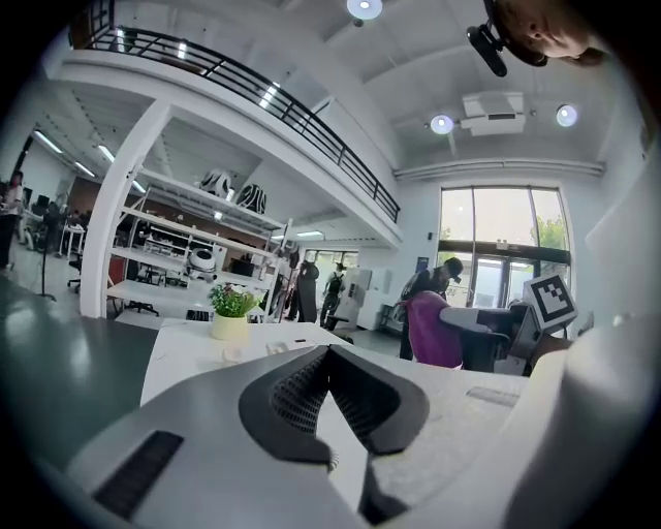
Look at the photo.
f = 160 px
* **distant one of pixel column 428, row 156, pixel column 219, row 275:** pixel column 428, row 156
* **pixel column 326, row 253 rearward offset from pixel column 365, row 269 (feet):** 4.4
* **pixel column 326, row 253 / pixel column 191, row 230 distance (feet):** 15.3
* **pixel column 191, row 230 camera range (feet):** 4.2
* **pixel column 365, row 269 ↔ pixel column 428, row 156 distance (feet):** 13.7
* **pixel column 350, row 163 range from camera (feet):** 9.5
